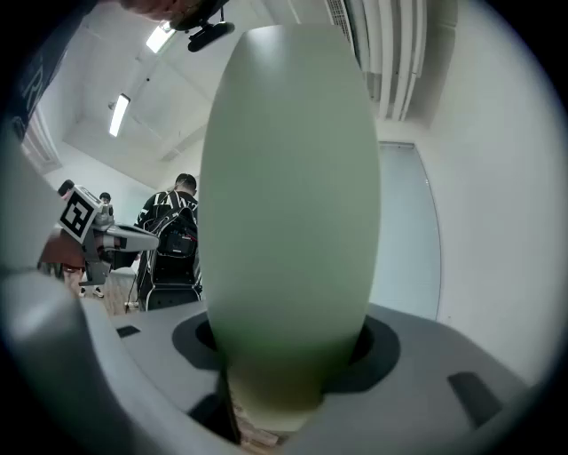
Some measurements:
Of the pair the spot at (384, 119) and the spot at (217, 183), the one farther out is the spot at (384, 119).
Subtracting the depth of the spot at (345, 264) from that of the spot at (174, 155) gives 259.2 cm.
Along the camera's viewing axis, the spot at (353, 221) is 5.4 cm out.
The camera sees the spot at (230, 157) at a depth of 5.2 cm.
